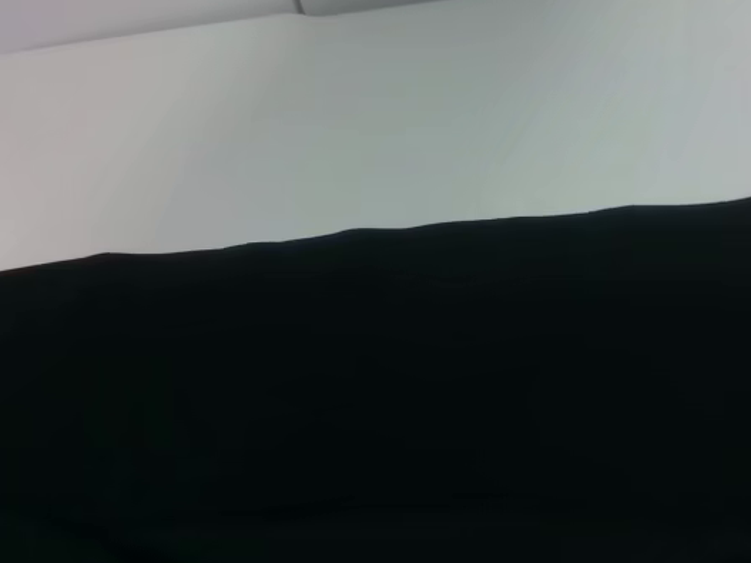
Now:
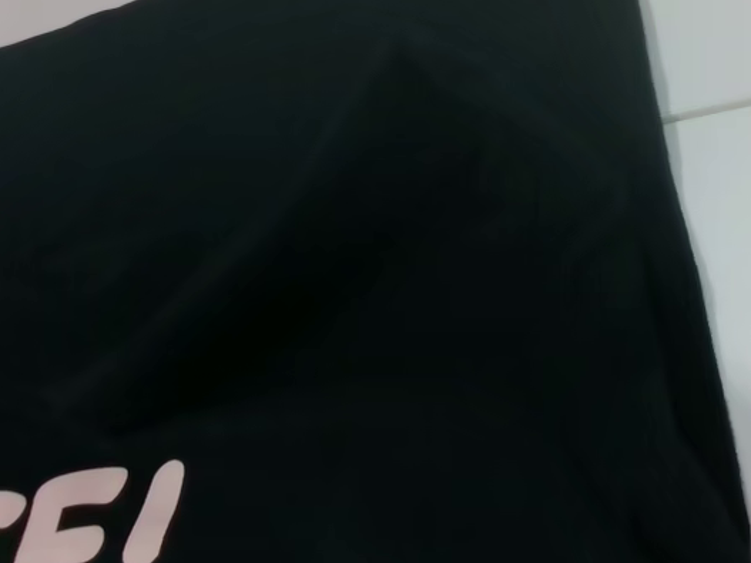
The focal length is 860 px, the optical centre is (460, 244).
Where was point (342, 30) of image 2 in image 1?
[517, 324]
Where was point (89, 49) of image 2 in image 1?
[250, 279]
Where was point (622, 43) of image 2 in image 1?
out of view
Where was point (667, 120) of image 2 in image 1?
out of view
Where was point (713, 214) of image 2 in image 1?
out of view
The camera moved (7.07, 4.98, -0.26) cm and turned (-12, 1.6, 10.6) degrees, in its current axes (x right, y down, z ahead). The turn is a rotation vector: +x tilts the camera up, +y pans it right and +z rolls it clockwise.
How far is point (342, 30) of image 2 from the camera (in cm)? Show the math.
Match in image 1: (517, 324)
Lens distortion: small
With the camera's turn undone = (517, 324) rotated by (12, -1.6, -10.6) degrees = (490, 135)
Shift in x = 490 − 342 = 148 px
Pixels from centre = 490 − 460 = 30 px
Depth = (focal length × move right − pixels from centre × move ahead) / shift = (860 × 7.07 − 30 × (-0.26)) / 148 = (6080.2 − (-7.8)) / 148 = 6088 / 148 = 41.1 cm
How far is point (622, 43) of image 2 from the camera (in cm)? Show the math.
Match in image 1: out of view, so can't triangulate
Depth ≈ 34.2 cm
